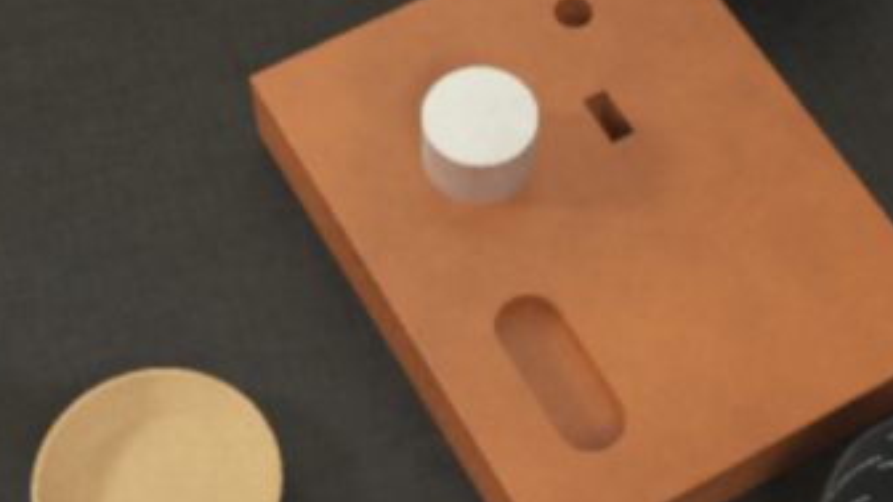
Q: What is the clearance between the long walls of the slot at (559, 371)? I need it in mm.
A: 23 millimeters.
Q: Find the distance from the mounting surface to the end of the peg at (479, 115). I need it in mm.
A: 26 millimeters.
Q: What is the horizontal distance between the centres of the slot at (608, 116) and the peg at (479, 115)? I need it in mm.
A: 48 millimeters.
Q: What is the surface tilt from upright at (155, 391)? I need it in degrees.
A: 38°.
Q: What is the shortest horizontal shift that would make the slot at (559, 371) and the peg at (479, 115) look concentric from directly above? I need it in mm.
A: 85 millimeters.
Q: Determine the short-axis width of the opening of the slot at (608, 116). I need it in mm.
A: 9 millimeters.
